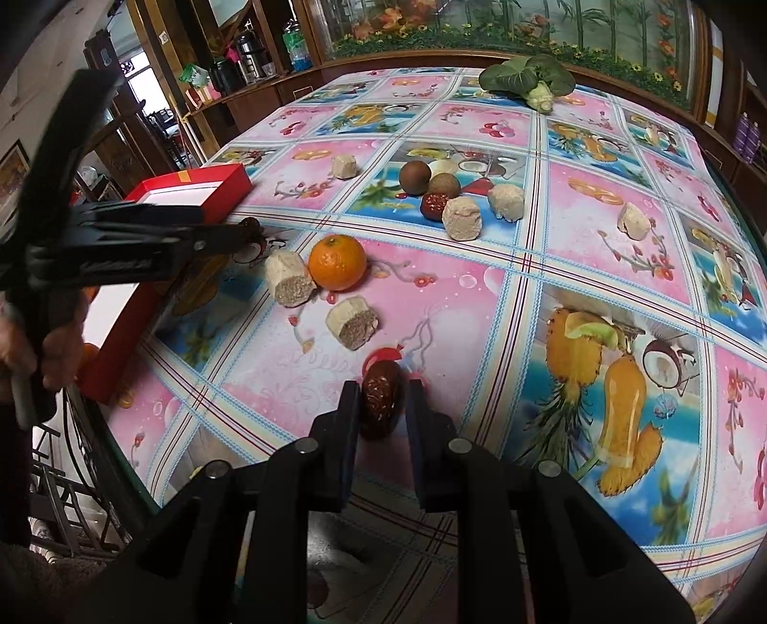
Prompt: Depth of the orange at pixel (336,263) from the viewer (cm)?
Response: 15.1 cm

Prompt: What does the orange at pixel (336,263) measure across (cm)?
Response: 3.2 cm

